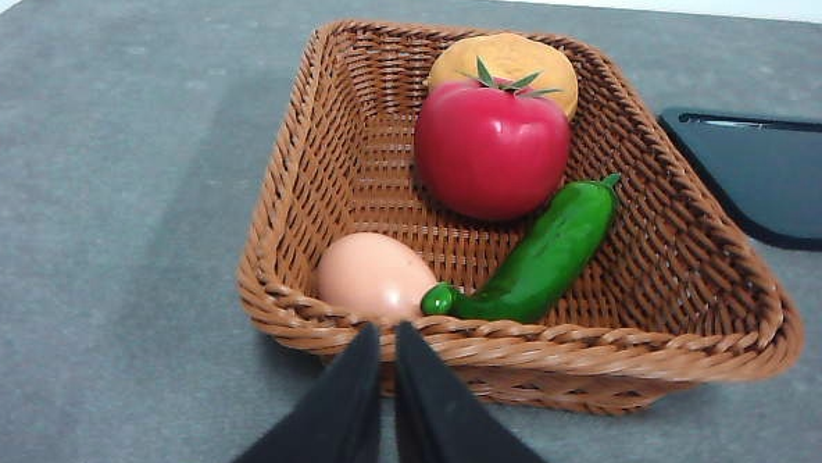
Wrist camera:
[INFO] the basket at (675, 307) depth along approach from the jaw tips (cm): 12.5
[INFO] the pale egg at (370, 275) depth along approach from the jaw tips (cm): 11.2
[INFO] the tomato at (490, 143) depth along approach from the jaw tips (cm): 18.7
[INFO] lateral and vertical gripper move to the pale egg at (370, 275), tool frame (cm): left 0.8, then down 4.6
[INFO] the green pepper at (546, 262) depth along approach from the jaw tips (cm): 14.1
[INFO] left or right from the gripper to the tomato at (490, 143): right
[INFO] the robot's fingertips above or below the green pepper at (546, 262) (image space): below
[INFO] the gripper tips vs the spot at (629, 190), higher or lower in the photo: lower
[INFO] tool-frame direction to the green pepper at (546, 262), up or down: down
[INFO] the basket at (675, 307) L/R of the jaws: right
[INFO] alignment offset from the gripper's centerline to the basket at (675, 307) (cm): right 11.8, then down 6.7
